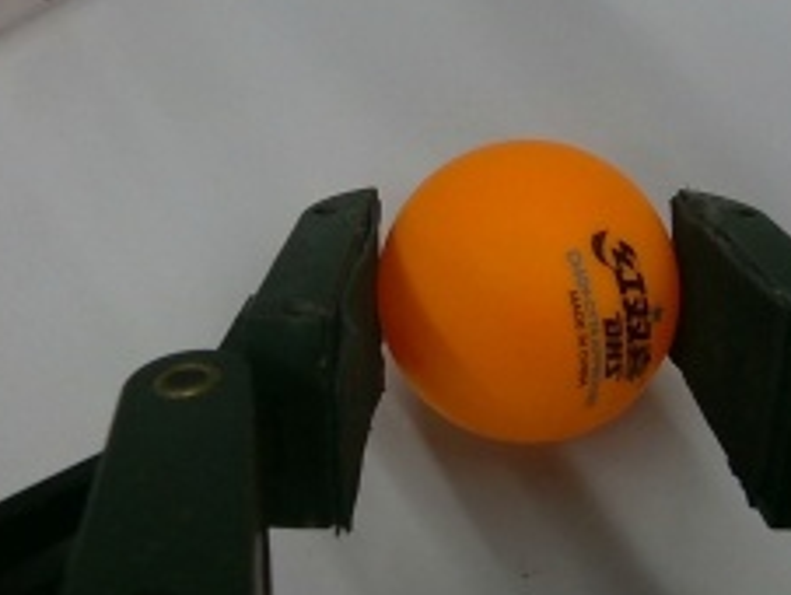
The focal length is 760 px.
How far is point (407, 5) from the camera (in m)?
0.150
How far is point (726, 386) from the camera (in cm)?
8.0
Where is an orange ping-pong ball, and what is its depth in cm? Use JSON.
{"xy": [530, 288], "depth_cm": 7.3}
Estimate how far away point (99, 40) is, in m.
0.148
